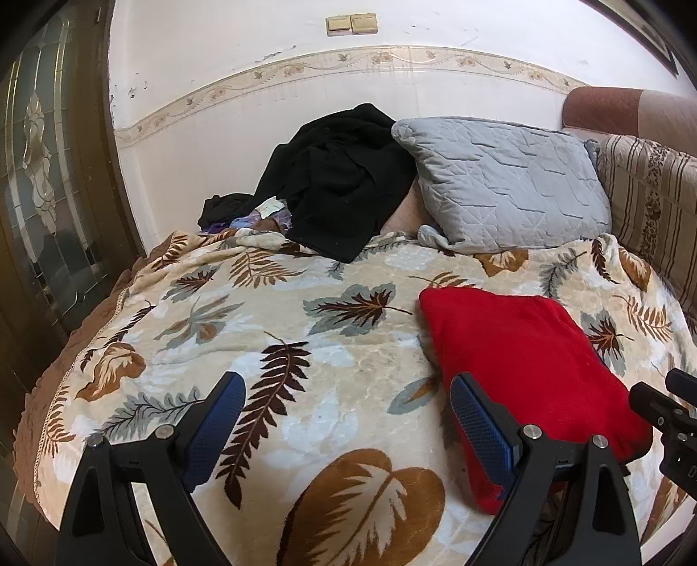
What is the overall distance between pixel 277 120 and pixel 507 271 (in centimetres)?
84.7

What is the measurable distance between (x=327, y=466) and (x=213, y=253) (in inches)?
21.11

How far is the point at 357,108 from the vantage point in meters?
0.690

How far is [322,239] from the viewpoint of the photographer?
0.576m

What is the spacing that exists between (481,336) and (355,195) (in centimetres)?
43.8

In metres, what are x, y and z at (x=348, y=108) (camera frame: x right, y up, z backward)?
(0.003, 0.587, -0.781)

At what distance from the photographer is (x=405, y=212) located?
2.068ft

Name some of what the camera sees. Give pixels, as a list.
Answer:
- glass-panelled door (39, 179)

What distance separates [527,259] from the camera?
0.452m

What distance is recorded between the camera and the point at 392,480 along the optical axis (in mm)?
177

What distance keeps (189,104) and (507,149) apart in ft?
3.537

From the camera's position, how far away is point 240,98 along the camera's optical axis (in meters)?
0.761

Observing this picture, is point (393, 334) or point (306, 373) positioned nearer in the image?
point (306, 373)

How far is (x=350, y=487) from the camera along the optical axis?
0.174m

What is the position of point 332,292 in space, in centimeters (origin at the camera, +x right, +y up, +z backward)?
(-2.5, -1.6, -44.3)

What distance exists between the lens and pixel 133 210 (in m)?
0.893

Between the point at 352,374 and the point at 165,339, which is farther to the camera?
the point at 165,339

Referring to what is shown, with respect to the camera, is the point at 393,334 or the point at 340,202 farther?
the point at 340,202
